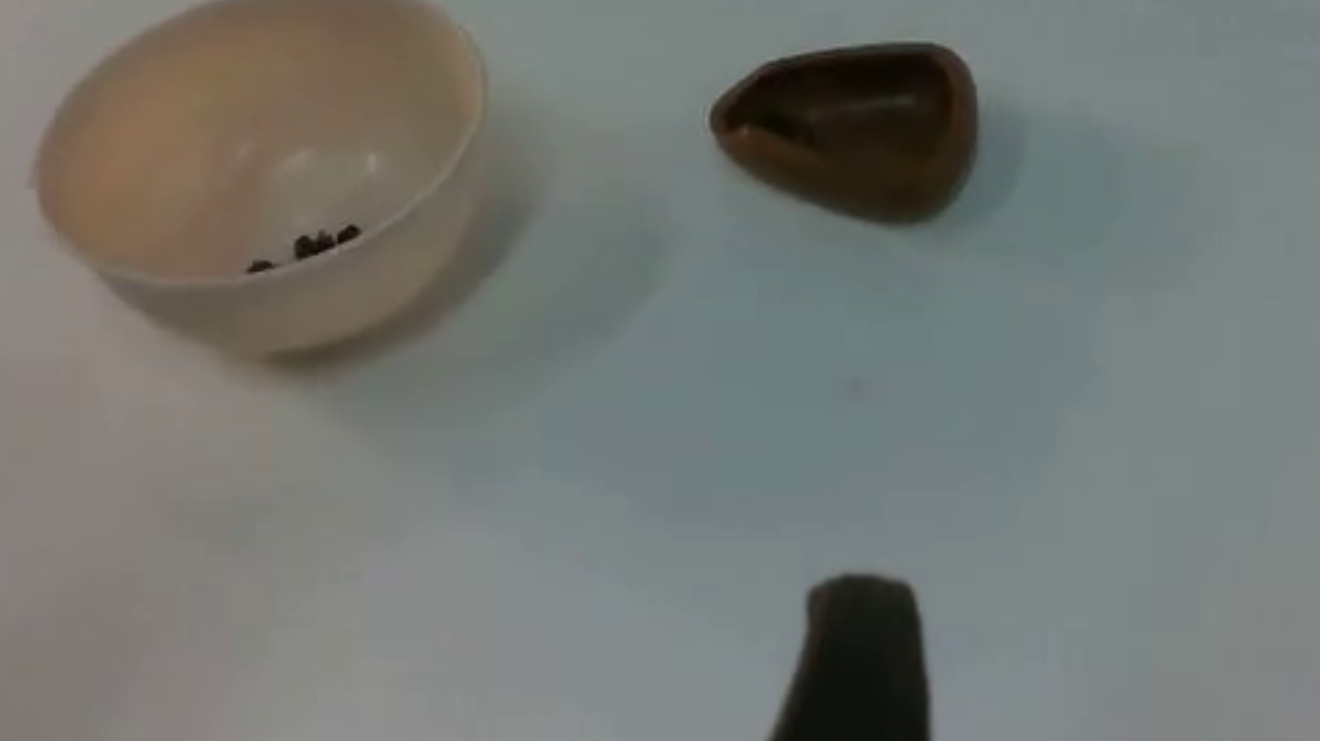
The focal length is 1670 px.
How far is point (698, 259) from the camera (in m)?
0.576
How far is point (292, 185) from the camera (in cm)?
61.0
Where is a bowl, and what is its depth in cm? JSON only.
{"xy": [284, 113], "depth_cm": 60.8}
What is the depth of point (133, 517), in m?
0.522
